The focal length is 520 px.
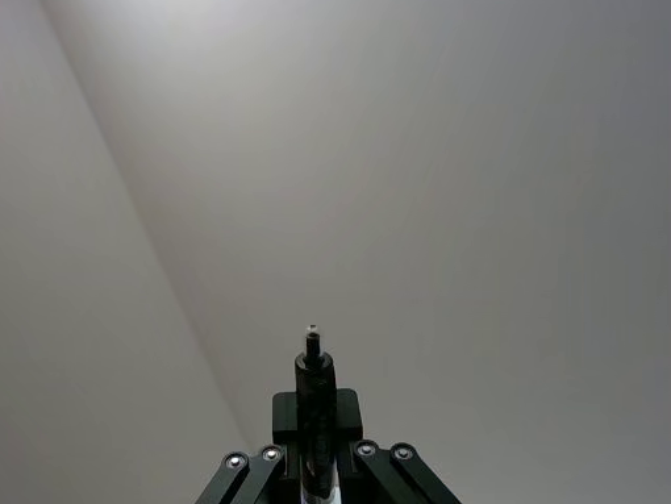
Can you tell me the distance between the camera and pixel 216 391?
983 mm

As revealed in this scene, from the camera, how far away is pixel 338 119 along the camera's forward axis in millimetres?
567

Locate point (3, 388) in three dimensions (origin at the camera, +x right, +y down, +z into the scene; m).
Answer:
(-0.481, 0.199, 0.717)

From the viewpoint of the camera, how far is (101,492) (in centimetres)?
80.0

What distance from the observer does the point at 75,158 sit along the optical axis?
830mm

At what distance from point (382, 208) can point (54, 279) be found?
0.545m

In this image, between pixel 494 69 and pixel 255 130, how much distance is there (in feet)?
1.076

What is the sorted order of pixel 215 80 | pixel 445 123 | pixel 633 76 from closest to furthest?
pixel 633 76
pixel 445 123
pixel 215 80

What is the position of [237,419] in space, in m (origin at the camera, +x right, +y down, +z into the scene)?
(-0.199, 0.340, 1.041)

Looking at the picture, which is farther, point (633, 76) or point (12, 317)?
point (12, 317)

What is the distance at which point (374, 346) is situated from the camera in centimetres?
68.2

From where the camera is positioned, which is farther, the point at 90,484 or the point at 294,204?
the point at 90,484

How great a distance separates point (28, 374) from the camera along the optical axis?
0.743m

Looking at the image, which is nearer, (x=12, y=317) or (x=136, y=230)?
(x=12, y=317)

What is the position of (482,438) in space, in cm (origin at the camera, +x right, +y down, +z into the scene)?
(17.1, 21.9, 61.5)

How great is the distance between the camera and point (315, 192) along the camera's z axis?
0.638 metres

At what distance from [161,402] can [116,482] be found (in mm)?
143

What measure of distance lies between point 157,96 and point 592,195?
63.6 centimetres

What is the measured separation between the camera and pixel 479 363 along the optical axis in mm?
572

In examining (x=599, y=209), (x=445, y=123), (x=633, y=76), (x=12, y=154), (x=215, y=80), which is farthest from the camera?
(x=12, y=154)

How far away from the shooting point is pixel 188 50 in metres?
0.690

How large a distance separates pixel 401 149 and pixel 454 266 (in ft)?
0.433

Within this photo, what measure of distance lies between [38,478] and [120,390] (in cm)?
17.0
